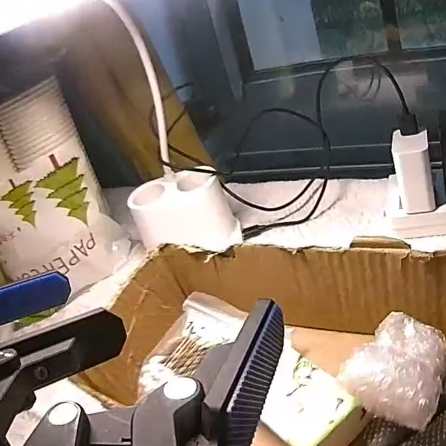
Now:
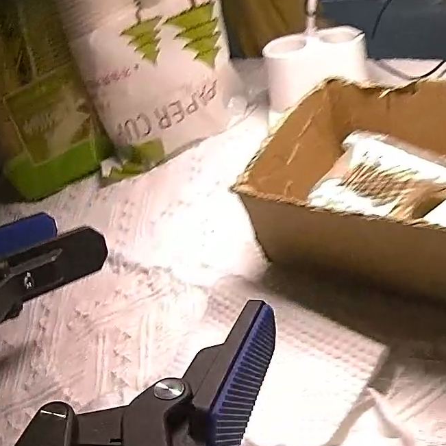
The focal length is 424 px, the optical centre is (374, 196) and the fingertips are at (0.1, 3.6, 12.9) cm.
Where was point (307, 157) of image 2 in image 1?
[147, 327]
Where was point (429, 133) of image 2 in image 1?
[256, 293]
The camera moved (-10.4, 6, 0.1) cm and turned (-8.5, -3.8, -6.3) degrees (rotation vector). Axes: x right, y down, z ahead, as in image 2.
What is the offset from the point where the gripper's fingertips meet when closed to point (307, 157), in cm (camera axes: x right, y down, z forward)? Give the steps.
In image 1: (147, 327)
Lens distortion: too large to triangulate
Estimated depth ≈ 28.0 cm
Right of the camera = (x − centre x) × depth / focal length = (307 − 374) × 28.0 / 424 = -4.4 cm
Down from the camera = (y − centre y) × depth / focal length = (157 − 196) × 28.0 / 424 = -2.6 cm
Offset = (right, down, depth) − fingertips = (-4.4, -2.6, 28.0) − (0.1, 3.6, 12.9) = (-4.5, -6.2, 15.1) cm
Between the fingers? no
